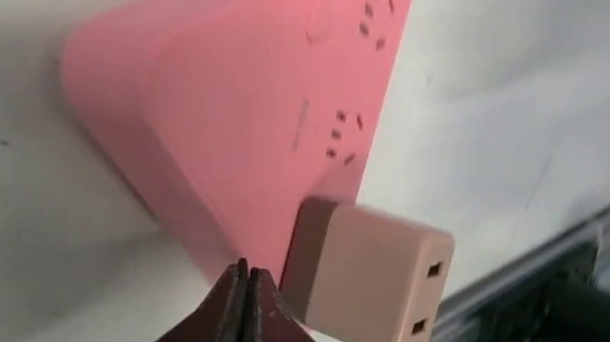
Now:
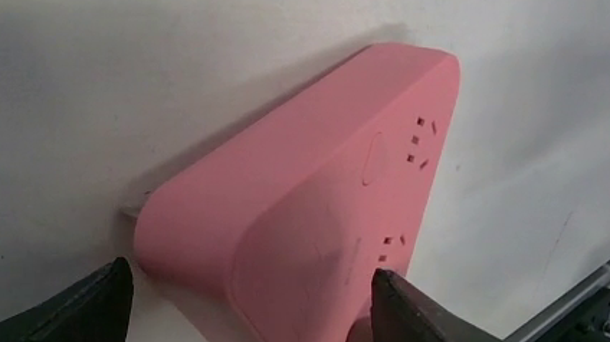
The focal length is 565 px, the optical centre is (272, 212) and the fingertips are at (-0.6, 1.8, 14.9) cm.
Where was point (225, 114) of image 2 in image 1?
out of view
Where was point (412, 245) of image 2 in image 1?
[371, 133]
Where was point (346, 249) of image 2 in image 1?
[290, 106]
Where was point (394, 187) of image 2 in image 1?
[346, 57]
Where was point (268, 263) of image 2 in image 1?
[195, 87]
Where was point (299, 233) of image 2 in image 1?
[233, 66]
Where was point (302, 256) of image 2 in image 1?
[237, 95]
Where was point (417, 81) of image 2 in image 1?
out of view
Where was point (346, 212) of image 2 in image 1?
[289, 60]
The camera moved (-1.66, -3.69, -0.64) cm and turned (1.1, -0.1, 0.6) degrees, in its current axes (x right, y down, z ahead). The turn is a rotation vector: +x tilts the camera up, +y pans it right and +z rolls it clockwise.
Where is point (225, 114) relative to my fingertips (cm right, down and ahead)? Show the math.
In image 1: out of view, so can't triangulate
Depth by eye ≈ 17.5 cm
Right of the camera = (x - centre x) * depth / focal length = (225 - 272) * 17.5 / 565 = -1.5 cm
Down from the camera = (y - centre y) * depth / focal length = (114 - 212) * 17.5 / 565 = -3.0 cm
From the fingertips = (right, down, depth) - fingertips = (-1.5, -3.0, 17.5) - (-0.6, 1.8, 14.9) = (-0.9, -4.8, 2.6) cm
Between the fingers? no
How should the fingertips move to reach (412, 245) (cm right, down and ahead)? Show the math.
In image 1: (371, 133)
Lens distortion: small
With the camera's turn undone = (371, 133) rotated by (-1.1, 0.1, -0.6) degrees = (371, 143)
Shift in y = 143 - 245 = -102 px
Pixels from centre = 143 - 212 = -69 px
Depth = (focal length * move down - pixels from centre * move ahead) / shift = (565 * (-3.69) - (-69) * (-0.64)) / (-102) = (-2084.85 - 44.16) / (-102) = -2129.01 / (-102) = 20.9 cm
Right of the camera = (x - centre x) * depth / focal length = (412 - 272) * 20.9 / 565 = 5.2 cm
Down from the camera = (y - centre y) * depth / focal length = (245 - 212) * 20.9 / 565 = 1.2 cm
From the fingertips = (right, down, depth) - fingertips = (5.2, 1.2, 20.9) - (-0.6, 1.8, 14.9) = (5.8, -0.6, 6.0) cm
Between the fingers? no
